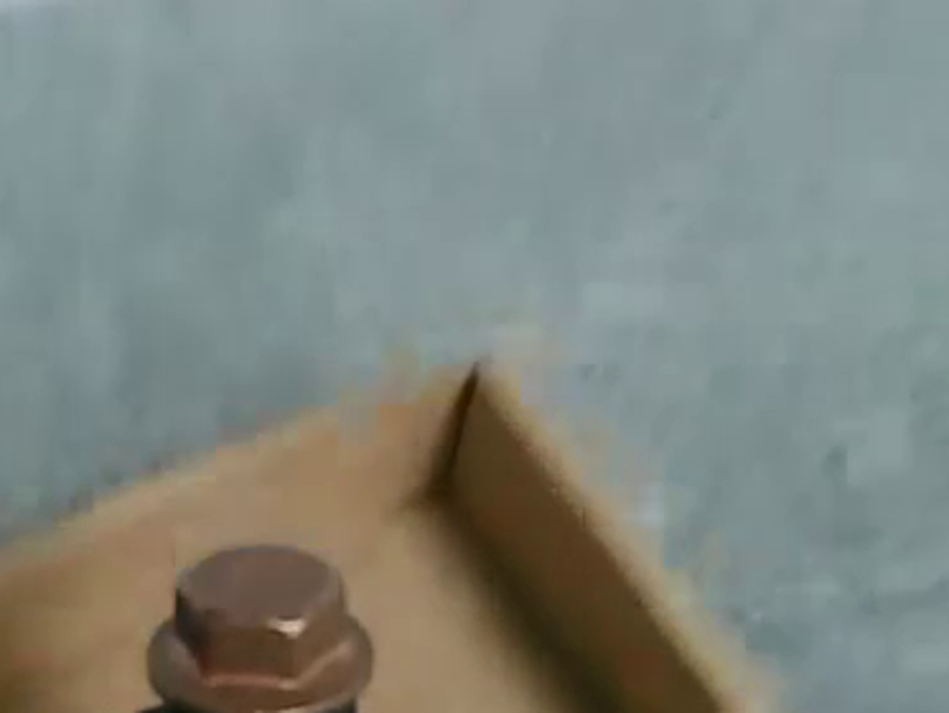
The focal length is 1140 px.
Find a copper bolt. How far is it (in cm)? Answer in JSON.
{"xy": [260, 648], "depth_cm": 9.6}
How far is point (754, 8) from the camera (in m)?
0.314
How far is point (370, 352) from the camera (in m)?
0.262
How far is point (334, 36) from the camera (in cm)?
31.3
